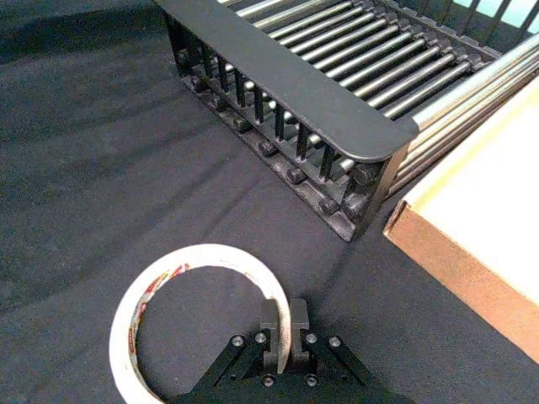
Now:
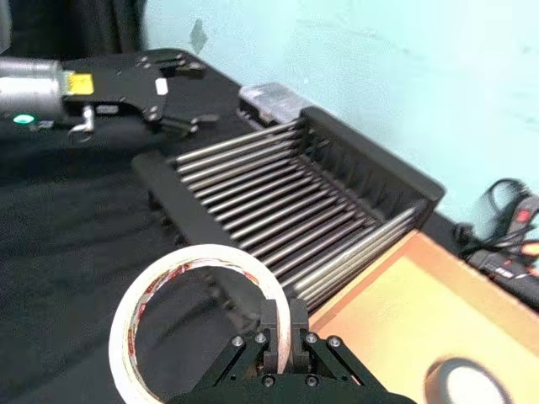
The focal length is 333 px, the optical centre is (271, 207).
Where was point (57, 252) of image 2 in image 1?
[67, 133]
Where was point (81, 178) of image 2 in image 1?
[86, 49]
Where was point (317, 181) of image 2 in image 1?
[394, 23]
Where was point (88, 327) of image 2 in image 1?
[116, 216]
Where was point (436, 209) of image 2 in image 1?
out of view
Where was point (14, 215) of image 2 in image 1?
[11, 96]
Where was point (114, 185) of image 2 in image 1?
[128, 54]
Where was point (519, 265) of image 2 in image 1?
out of view
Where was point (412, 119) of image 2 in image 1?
out of view
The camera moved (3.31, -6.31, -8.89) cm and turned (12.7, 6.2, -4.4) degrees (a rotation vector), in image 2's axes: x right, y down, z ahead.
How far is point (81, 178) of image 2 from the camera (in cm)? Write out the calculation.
Same point in image 1: (86, 49)
Lens distortion: small
With the camera's turn undone = (86, 49) rotated by (-12.7, -6.2, 4.4) degrees = (64, 111)
Disparity in y = 111 − 178 = -67 px
Pixels from centre = 111 − 207 = -96 px
Depth = (focal length × move down − pixels from centre × move ahead) / disparity = (333 × (-6.31) − (-96) × (-8.89)) / (-67) = (-2101.23 − 853.44) / (-67) = -2954.67 / (-67) = 44.1 cm
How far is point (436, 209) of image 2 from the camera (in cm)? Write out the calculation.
Same point in image 1: out of view, so can't triangulate
Depth by eye ≈ 47.3 cm
